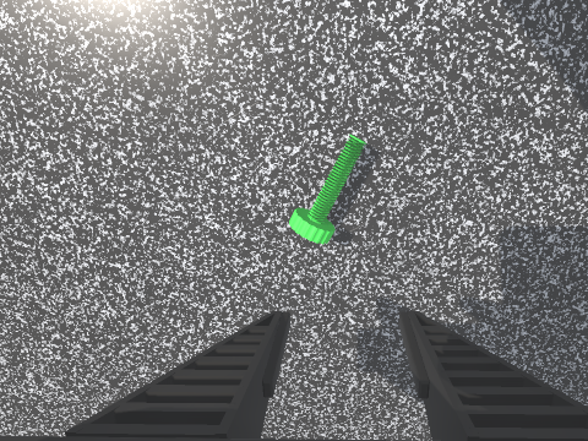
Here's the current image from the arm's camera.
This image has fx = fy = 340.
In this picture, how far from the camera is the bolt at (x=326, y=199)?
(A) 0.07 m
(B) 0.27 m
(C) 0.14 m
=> C
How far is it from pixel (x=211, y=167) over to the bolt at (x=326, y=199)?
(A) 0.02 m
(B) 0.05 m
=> B
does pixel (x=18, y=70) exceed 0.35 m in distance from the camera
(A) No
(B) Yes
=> A
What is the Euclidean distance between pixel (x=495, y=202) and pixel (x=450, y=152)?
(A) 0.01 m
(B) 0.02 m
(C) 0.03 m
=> C
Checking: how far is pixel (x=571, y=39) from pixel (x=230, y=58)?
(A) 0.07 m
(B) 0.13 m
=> B
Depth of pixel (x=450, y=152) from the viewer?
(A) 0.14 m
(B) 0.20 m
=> A
